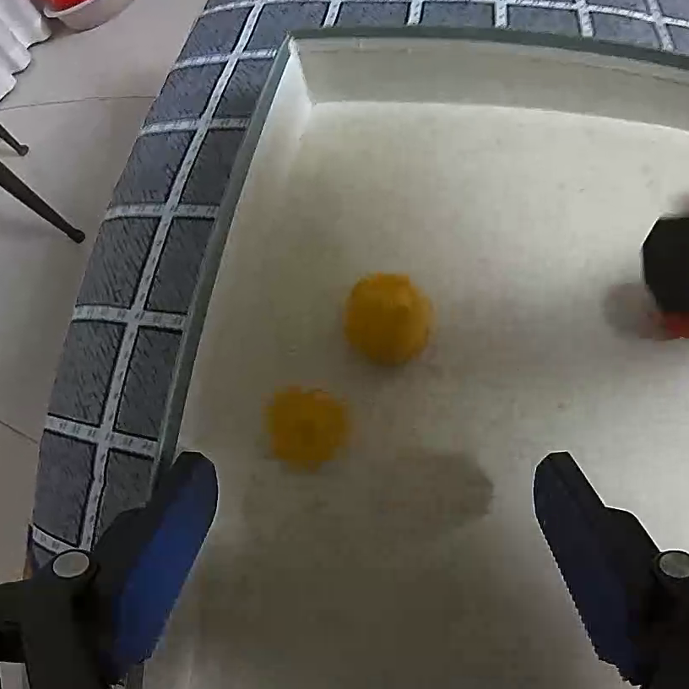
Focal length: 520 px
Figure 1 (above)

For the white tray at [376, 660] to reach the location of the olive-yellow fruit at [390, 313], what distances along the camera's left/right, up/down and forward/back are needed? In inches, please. Right 0.1 in, up 3.6 in and forward 0.6 in
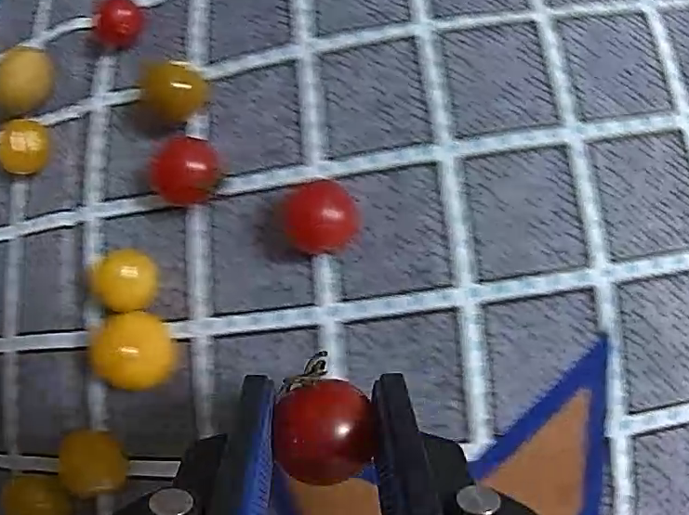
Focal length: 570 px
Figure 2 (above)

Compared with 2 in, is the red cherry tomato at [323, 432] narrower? Yes
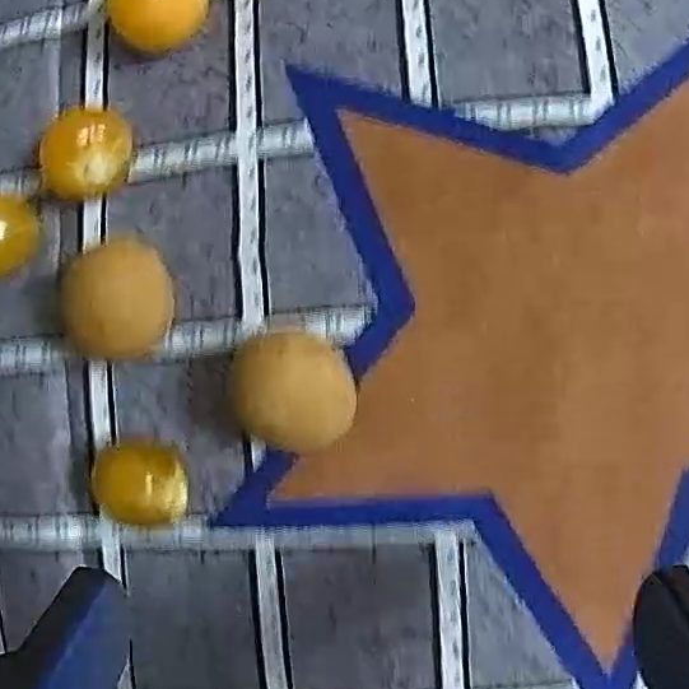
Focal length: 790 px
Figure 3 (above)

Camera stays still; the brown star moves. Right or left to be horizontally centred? Left
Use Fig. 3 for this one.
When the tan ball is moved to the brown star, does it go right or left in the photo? Right
